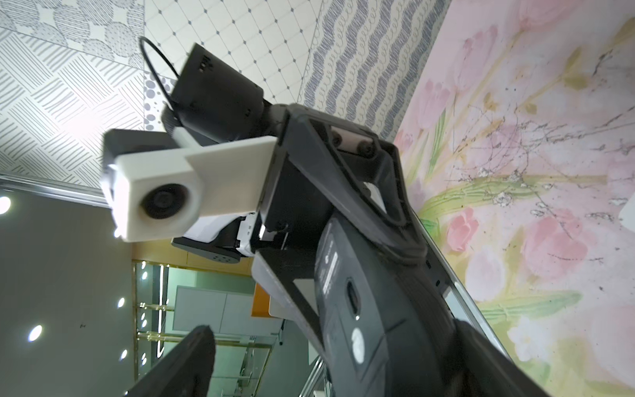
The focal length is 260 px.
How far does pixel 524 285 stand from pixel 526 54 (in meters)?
0.281

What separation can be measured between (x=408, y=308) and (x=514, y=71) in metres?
0.416

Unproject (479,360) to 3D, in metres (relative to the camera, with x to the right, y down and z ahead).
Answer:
(0.048, 0.044, 0.077)

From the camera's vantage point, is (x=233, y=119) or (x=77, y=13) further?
(x=77, y=13)

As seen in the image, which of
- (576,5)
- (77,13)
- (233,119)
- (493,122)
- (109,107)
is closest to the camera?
(233,119)

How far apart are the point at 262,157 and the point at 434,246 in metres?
0.391

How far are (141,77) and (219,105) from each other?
1.749 feet

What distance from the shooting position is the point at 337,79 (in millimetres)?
623

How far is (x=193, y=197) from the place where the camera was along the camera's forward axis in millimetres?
131

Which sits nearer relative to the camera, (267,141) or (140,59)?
(267,141)

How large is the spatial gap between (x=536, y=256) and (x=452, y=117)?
0.264 metres

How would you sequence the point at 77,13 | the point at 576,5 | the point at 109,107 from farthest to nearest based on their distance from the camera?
the point at 109,107 → the point at 77,13 → the point at 576,5

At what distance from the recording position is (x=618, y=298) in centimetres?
21.8

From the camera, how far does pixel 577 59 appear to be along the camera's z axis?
27.4 cm

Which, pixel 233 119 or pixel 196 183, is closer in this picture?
pixel 196 183

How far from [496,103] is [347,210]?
38.8cm

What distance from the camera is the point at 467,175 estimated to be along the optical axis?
0.407 m

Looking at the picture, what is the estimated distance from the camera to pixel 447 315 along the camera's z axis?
0.085 meters

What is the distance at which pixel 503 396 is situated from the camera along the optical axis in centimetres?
6.6

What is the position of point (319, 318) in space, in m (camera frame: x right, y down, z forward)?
(0.001, 0.055, 0.133)

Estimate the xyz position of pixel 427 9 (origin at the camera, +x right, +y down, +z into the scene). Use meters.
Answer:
(0.248, -0.397, 0.565)

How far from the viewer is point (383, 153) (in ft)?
0.485

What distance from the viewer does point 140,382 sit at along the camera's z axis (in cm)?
7.1
